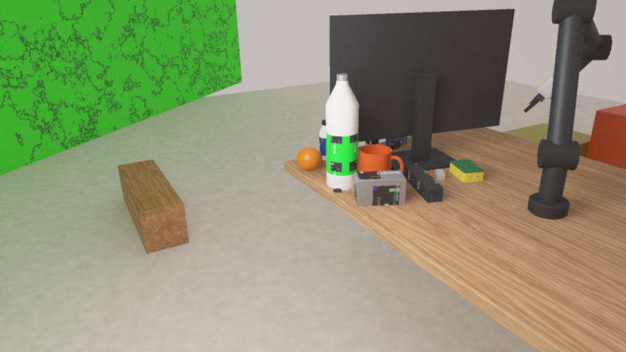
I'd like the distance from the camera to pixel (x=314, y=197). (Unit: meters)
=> 2.94
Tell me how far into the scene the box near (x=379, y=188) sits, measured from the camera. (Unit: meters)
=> 1.19
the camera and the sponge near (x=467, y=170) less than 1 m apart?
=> No
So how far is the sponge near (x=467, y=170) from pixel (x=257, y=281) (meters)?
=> 1.15
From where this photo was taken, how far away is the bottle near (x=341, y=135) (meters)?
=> 1.25
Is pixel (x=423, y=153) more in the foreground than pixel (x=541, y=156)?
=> No
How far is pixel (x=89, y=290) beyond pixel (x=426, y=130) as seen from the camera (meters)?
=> 0.63
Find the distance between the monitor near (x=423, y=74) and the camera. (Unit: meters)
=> 1.38
